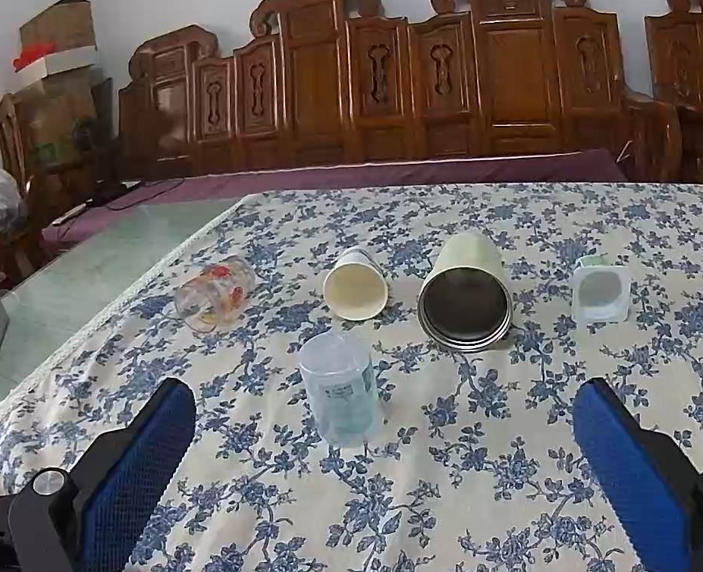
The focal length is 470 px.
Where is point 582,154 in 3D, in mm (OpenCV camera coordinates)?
(713, -401, 1278)

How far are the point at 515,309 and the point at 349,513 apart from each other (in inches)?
11.71

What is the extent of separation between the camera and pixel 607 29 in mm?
1161

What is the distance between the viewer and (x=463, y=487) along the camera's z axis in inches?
12.49

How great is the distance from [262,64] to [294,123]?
0.280m

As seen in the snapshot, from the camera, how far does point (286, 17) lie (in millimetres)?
1532

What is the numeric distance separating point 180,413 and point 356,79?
1607mm

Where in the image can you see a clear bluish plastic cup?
(342, 388)

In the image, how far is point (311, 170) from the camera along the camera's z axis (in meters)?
1.588

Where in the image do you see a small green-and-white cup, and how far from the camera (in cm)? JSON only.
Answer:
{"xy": [601, 291], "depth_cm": 43.5}

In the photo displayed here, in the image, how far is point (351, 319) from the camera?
0.540m

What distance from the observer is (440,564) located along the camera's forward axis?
0.265 meters

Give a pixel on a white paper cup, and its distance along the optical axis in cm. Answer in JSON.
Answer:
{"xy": [355, 284], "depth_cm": 52.5}

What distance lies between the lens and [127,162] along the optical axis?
2025mm

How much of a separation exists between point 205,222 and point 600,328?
773 mm

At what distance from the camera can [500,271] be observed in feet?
1.456

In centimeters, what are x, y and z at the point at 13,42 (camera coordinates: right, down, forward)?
(-182.9, -123.0, 173.3)

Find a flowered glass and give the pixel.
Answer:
[217, 295]

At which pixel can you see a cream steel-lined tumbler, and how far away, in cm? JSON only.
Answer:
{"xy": [467, 291], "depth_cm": 44.1}

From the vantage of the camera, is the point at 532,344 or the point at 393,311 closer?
the point at 532,344

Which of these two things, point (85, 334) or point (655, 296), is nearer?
point (655, 296)

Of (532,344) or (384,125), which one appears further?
(384,125)
